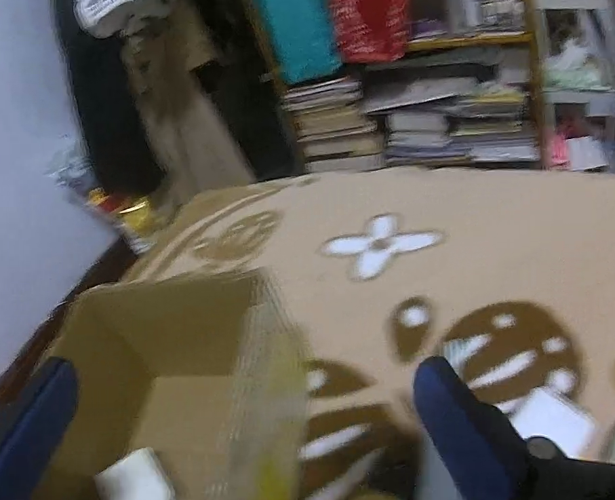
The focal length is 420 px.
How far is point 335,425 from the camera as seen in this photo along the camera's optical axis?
26.3cm

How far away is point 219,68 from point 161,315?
971 millimetres

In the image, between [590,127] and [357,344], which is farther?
[590,127]

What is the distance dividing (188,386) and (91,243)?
1069mm

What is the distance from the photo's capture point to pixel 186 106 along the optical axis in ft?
3.34

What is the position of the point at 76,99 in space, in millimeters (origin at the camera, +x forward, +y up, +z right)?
(906, 391, -582)

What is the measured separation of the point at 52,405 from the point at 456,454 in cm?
9.7

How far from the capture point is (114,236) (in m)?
1.28

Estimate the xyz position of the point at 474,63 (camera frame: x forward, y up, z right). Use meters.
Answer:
(0.947, 0.472, 0.447)

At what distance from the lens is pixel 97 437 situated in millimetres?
251

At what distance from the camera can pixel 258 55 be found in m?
1.11

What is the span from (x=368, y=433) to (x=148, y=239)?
1.06 meters

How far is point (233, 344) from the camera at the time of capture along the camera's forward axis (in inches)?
11.13

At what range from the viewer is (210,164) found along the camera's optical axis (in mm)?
1119

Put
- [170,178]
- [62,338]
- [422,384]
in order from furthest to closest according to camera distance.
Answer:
[170,178], [62,338], [422,384]

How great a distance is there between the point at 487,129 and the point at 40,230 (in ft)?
4.18

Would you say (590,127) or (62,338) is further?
(590,127)

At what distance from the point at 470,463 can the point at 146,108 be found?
1.08 m

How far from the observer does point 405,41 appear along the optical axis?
2.828 ft

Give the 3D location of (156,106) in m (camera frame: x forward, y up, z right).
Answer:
(0.979, 0.372, -0.381)

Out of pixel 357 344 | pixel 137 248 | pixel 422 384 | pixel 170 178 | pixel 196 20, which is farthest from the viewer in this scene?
pixel 137 248

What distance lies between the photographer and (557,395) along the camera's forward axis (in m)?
0.21

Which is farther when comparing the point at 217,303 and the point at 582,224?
the point at 582,224
